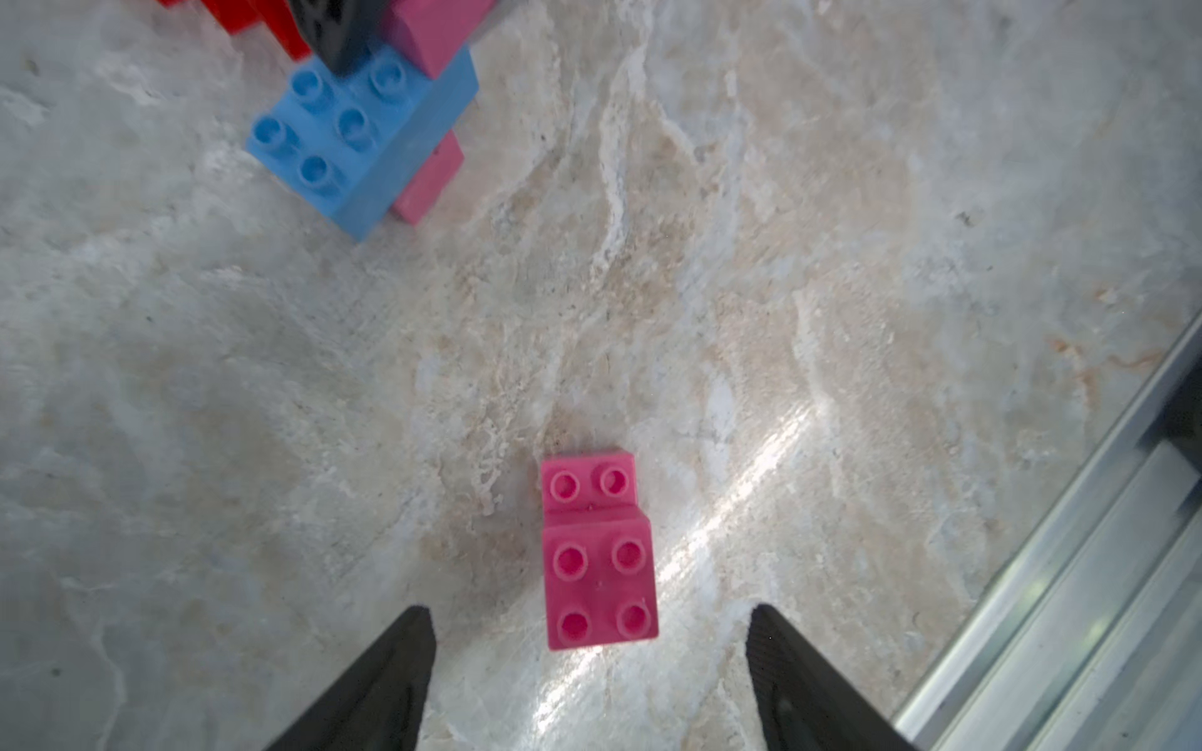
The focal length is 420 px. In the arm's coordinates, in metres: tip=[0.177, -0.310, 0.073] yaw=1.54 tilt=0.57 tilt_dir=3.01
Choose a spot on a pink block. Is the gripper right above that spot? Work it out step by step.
Pink block: at (598, 561)
Going straight down, the gripper lands at: (587, 586)
Offset right in the image ≈ 0.003 m
Offset up in the image ≈ 0.006 m
Image right, in the arm's axes = (cos(yaw), sin(yaw)) = (cos(1.54), sin(1.54)) = (0.031, 1.000)
Image up, in the arm's axes = (-sin(yaw), cos(yaw)) = (-1.000, 0.031)
Move = offset right · image right + offset up · image up = 0.003 · (0.031, 1.000) + 0.006 · (-1.000, 0.031) = (-0.006, 0.003) m
Goal = tip + move = (0.177, -0.310) + (-0.006, 0.003) = (0.171, -0.307) m
Distance to move = √((-0.006)² + 0.003²) = 0.007 m
Lined up (within 0.02 m)? 0.007 < 0.02, so yes
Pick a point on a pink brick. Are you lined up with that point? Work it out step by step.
Pink brick: at (444, 163)
Going straight down, the gripper lands at: (587, 586)
Offset right in the image ≈ -0.050 m
Offset up in the image ≈ 0.130 m
Image right, in the arm's axes = (cos(yaw), sin(yaw)) = (cos(1.54), sin(1.54)) = (0.031, 1.000)
Image up, in the arm's axes = (-sin(yaw), cos(yaw)) = (-1.000, 0.031)
Move = offset right · image right + offset up · image up = -0.050 · (0.031, 1.000) + 0.130 · (-1.000, 0.031) = (-0.132, -0.046) m
Goal = tip + move = (0.177, -0.310) + (-0.132, -0.046) = (0.045, -0.356) m
Distance to move = √((-0.132)² + (-0.046)²) = 0.140 m
Lined up (within 0.02 m)? 0.140 ≥ 0.02, so no
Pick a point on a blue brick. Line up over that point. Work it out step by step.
Blue brick: at (348, 136)
Going straight down, the gripper lands at: (587, 586)
Offset right in the image ≈ -0.067 m
Offset up in the image ≈ 0.116 m
Image right, in the arm's axes = (cos(yaw), sin(yaw)) = (cos(1.54), sin(1.54)) = (0.031, 1.000)
Image up, in the arm's axes = (-sin(yaw), cos(yaw)) = (-1.000, 0.031)
Move = offset right · image right + offset up · image up = -0.067 · (0.031, 1.000) + 0.116 · (-1.000, 0.031) = (-0.118, -0.063) m
Goal = tip + move = (0.177, -0.310) + (-0.118, -0.063) = (0.059, -0.373) m
Distance to move = √((-0.118)² + (-0.063)²) = 0.134 m
Lined up to begin with (within 0.02 m)? 0.134 ≥ 0.02, so no
